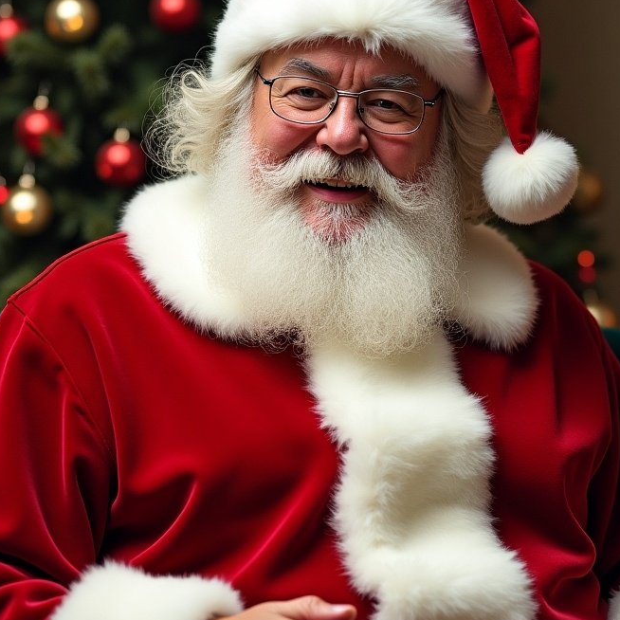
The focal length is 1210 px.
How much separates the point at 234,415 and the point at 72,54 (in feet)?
5.36

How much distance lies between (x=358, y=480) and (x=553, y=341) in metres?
0.47

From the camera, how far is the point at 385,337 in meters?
1.69

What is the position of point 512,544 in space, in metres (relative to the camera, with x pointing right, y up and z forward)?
(0.28, -0.33, 1.66)

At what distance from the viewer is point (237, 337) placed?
1.67 m

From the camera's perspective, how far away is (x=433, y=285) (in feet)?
5.92

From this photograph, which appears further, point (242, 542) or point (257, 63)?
point (257, 63)

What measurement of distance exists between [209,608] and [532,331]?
73cm

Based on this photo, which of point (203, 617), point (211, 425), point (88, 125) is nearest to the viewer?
point (203, 617)

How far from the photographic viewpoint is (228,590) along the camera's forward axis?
139cm

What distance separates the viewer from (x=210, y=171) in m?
1.93

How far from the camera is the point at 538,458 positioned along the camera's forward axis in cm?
169

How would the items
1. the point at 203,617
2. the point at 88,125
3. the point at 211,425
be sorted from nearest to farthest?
the point at 203,617
the point at 211,425
the point at 88,125

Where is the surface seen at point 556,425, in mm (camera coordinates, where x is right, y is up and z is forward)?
(360, -168, 1751)

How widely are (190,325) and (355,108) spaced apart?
0.39m

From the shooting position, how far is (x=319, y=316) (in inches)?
67.1

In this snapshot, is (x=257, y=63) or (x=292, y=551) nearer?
(x=292, y=551)

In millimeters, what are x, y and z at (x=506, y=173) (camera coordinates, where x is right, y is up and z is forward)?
(289, 200, 1780)

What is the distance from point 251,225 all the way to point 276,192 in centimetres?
6

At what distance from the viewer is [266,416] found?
1.60 m

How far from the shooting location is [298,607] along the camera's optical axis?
132 cm

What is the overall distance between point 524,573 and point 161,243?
69cm

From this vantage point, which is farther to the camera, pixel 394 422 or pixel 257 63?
pixel 257 63
